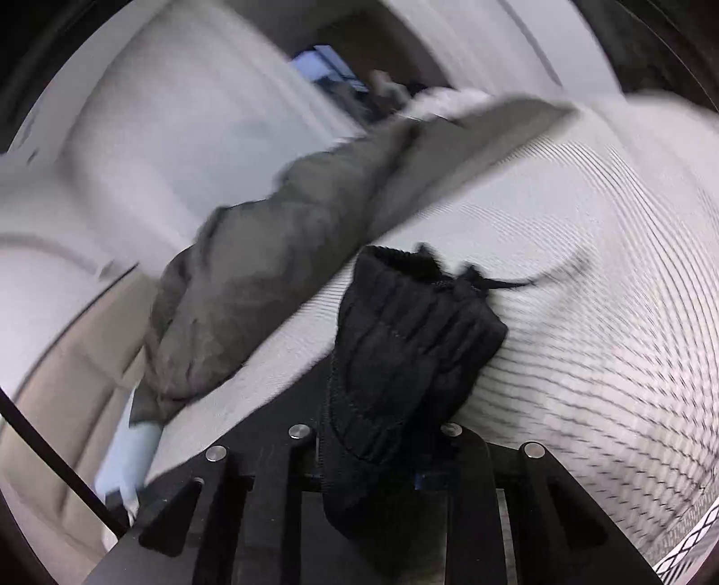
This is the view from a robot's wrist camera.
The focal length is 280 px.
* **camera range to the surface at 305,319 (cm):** 53.1
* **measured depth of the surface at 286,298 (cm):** 57.0
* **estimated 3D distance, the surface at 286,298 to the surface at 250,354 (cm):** 18.6
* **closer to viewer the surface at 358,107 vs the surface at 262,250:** surface at 262,250
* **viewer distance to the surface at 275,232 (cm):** 53.5
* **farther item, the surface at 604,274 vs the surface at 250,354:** surface at 250,354
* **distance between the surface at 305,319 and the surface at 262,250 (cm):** 17.3
